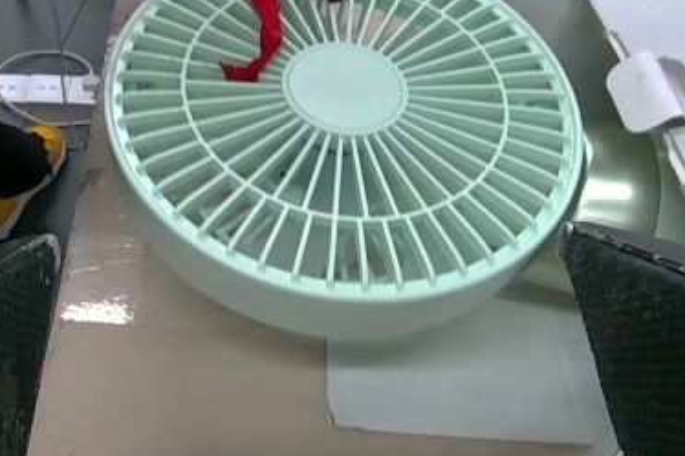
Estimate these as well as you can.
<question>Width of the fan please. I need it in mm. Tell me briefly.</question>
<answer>Edge to edge, the fan spans 138 mm.</answer>
